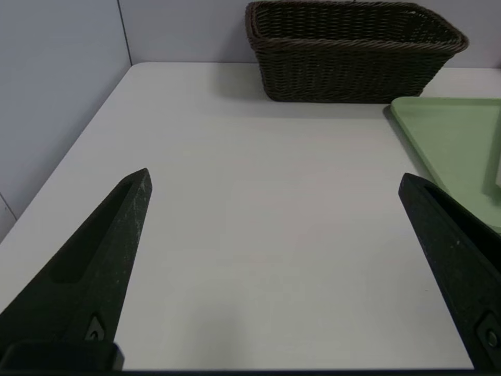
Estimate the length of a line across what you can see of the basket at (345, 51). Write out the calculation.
True size ≈ 26.0 cm
Opposite edges: (253, 50), (454, 54)
Apparent size = sqrt((454 - 253)^2 + (54 - 50)^2) = 201 px
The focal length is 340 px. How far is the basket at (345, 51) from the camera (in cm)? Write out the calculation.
Depth = focal length * true size / apparent size = 340 * 26.0 / 201 = 44.0 cm
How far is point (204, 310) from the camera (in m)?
0.25
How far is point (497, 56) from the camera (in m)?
0.62
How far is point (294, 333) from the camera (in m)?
0.24
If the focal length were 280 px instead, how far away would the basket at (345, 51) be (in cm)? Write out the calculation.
Depth = focal length * true size / apparent size = 280 * 26.0 / 201 = 36.2 cm
